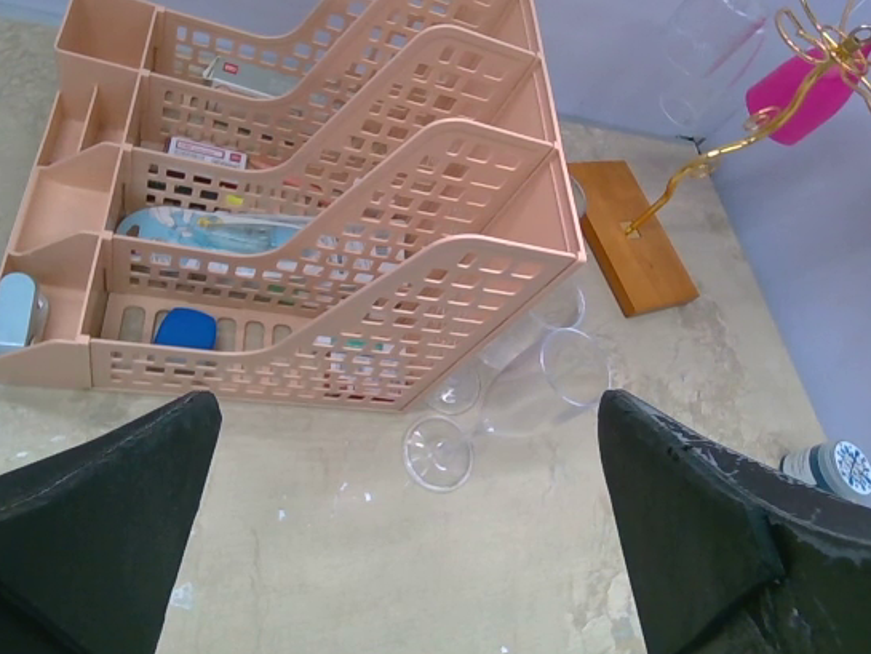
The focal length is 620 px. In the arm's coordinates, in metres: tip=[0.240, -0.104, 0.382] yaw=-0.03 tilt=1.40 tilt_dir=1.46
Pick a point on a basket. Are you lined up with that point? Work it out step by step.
Basket: at (421, 159)
Spot straight below the gripper: (217, 586)
Offset right in the picture: about 0.056 m
Offset up in the picture: about 0.217 m
Picture right, in the arm's axes = (cos(yaw), sin(yaw)) = (cos(-0.03), sin(-0.03)) = (1.000, -0.030)
Picture up, in the arm's axes = (-sin(yaw), cos(yaw)) = (0.030, 1.000)
Move = offset right * picture right + offset up * picture up = 0.056 * (1.000, -0.030) + 0.217 * (0.030, 1.000) = (0.063, 0.215) m
Goal = tip + move = (0.240, -0.104) + (0.063, 0.215) = (0.303, 0.111) m
Distance to move = sqrt(0.063^2 + 0.215^2) = 0.224 m
Lined up (within 0.02 m)? 0.224 >= 0.02, so no
